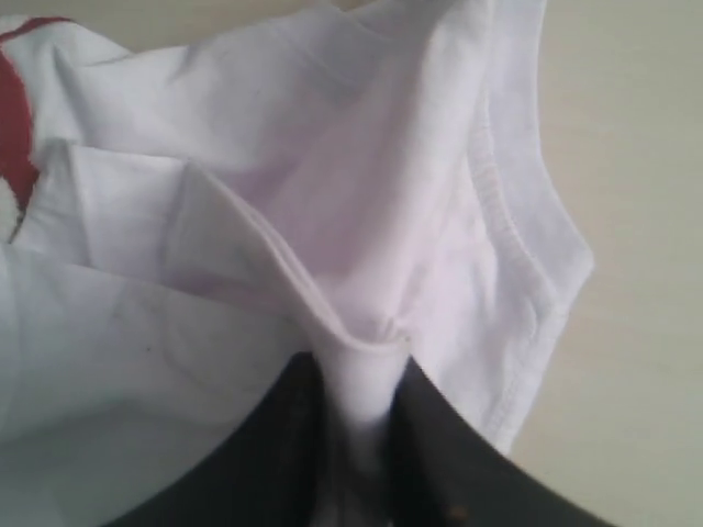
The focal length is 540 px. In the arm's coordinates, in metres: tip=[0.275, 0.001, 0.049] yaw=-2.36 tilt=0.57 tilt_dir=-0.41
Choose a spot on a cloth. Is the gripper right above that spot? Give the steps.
Cloth: at (321, 180)
Going straight down, the gripper lands at: (356, 394)
Gap right in the image ≈ -0.025 m
Gap up in the image ≈ 0.067 m
Image right, in the arm's axes = (cos(yaw), sin(yaw)) = (cos(-2.36), sin(-2.36)) = (-0.710, -0.704)
Image up, in the arm's axes = (-sin(yaw), cos(yaw)) = (0.704, -0.710)
Move = gap right * image right + gap up * image up = -0.025 * (-0.710, -0.704) + 0.067 * (0.704, -0.710) = (0.065, -0.030) m
Goal = tip + move = (0.275, 0.001) + (0.065, -0.030) = (0.340, -0.029) m
Length of the move = sqrt(0.065^2 + (-0.030)^2) = 0.072 m
Lined up (within 0.02 m)? 0.072 >= 0.02, so no
